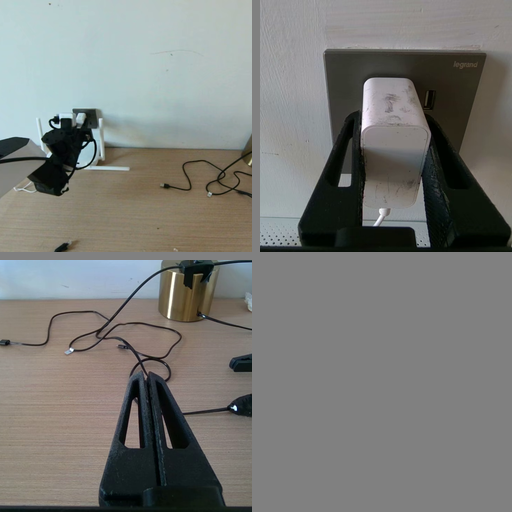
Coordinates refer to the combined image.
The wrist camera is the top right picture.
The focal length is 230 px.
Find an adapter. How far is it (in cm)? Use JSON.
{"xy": [395, 140], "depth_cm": 9.7}
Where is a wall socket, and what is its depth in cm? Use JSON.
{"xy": [447, 77], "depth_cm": 13.1}
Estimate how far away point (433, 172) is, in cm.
8.8
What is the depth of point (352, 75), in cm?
13.2
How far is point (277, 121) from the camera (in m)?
0.160
